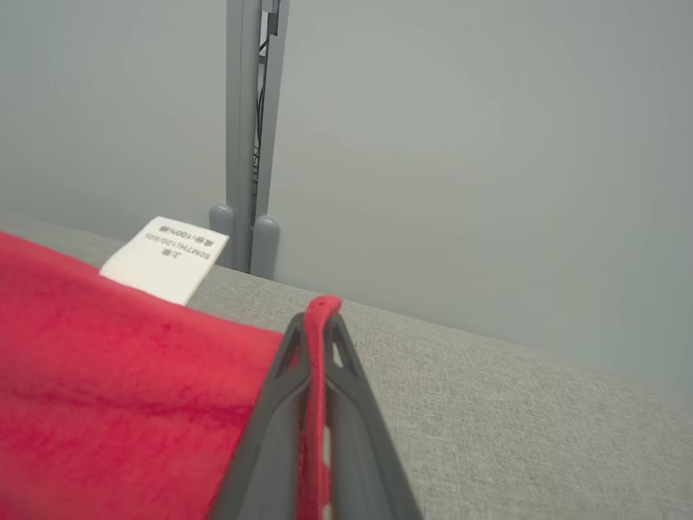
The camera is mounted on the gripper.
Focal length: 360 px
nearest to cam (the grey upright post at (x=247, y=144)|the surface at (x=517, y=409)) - The surface at (x=517, y=409).
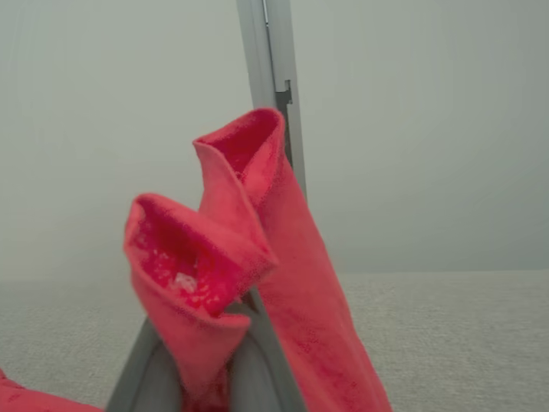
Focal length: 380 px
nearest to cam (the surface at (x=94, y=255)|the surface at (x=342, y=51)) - The surface at (x=342, y=51).
